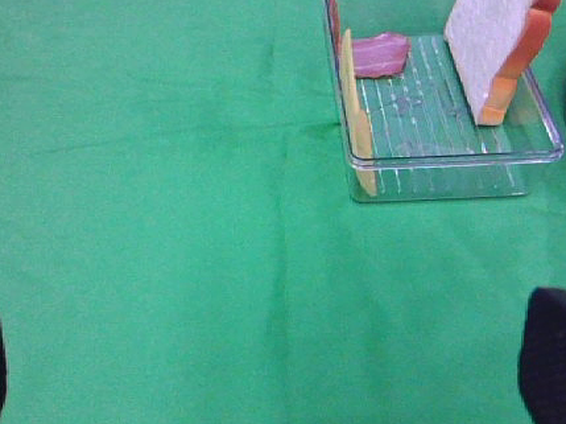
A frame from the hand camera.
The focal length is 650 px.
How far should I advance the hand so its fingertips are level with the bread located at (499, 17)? roughly 14 inches
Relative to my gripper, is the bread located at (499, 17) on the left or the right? right
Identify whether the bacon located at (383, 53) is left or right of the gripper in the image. right
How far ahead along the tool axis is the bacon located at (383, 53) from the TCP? roughly 17 inches
